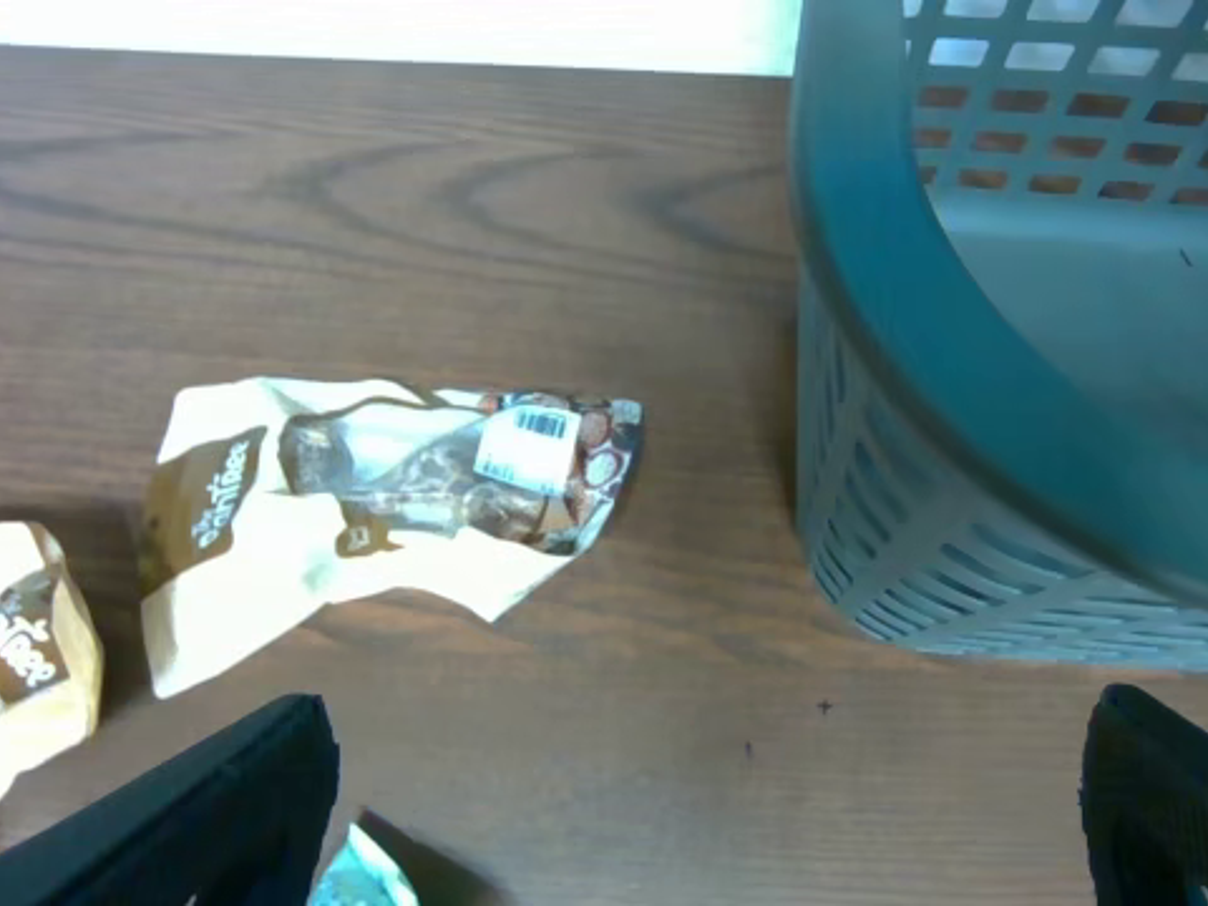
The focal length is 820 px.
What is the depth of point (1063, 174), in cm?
40.0
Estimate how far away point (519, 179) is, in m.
0.462
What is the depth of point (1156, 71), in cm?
35.9
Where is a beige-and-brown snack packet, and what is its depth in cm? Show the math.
Location: (343, 492)
Opposite edges: (142, 548), (627, 470)
Span in pixels = √((627 − 142)² + (548 − 470)²) = 491 px
Physical span ≈ 21.2 cm
Distance = focal length × physical span / span in pixels = 820 × 21.2 / 491 = 35.4 cm
